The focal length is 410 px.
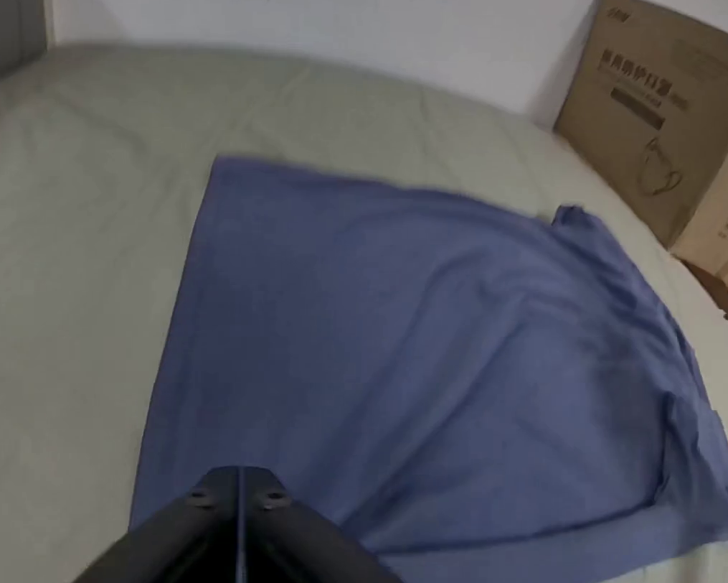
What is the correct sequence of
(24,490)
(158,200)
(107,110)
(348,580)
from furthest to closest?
(107,110) > (158,200) > (24,490) > (348,580)

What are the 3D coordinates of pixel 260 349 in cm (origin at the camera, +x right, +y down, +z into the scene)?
(-7.0, 4.0, 26.8)

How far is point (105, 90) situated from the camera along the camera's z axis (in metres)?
0.524

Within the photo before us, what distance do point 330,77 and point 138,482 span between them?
85.2 centimetres

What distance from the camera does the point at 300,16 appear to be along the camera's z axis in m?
0.882

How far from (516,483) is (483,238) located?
0.894 ft

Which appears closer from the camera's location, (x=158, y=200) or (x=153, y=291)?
(x=153, y=291)

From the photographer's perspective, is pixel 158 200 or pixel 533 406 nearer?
pixel 533 406

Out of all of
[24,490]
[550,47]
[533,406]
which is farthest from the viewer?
[550,47]

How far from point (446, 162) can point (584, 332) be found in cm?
33.1

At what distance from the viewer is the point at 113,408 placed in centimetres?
20.1

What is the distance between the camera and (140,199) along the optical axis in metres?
0.342

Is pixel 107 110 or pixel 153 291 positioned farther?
pixel 107 110

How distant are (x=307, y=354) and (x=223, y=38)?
0.974 meters

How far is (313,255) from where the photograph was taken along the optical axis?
0.352m

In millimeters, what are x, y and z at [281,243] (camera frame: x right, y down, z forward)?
(-72, -43, 351)

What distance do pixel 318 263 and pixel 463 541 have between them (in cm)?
24.0

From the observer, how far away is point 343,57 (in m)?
0.976

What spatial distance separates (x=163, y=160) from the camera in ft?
1.316

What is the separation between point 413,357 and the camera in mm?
305

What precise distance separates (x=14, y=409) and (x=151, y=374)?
93 mm

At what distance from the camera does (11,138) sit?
36.2cm

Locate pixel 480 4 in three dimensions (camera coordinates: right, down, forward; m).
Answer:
(0.366, -0.743, 0.908)
